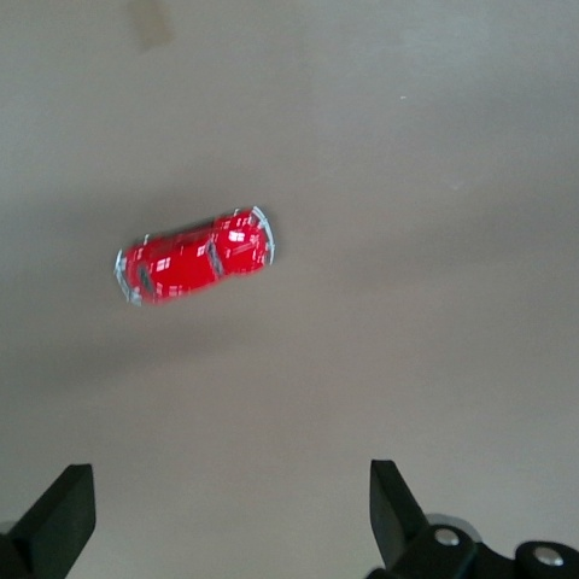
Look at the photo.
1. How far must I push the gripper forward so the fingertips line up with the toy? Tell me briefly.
Roughly 166 mm.
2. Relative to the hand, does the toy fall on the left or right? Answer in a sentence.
I'm going with left.
